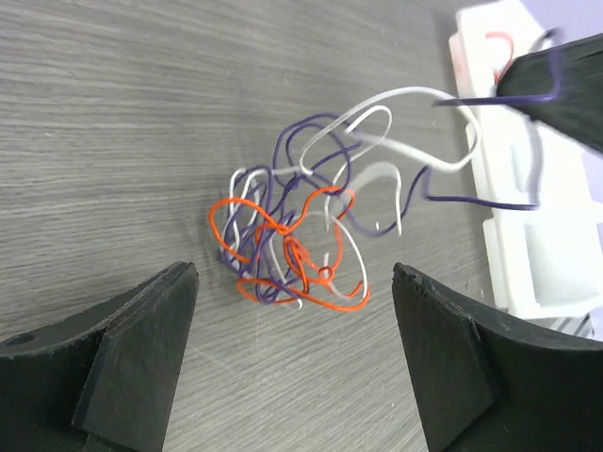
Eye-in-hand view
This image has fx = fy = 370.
1. How far away from the viewer does the point at x=280, y=31 sit in centimeters?
26.4 cm
2. Now determine: the point at x=33, y=28 or the point at x=365, y=172, which is farther from the camera?
the point at x=365, y=172
3. Quick one: depth of the point at x=295, y=87 in centimeters?
26.3 cm
4. At what distance from the camera does the point at x=2, y=221 appear in centimeters?
14.1 cm
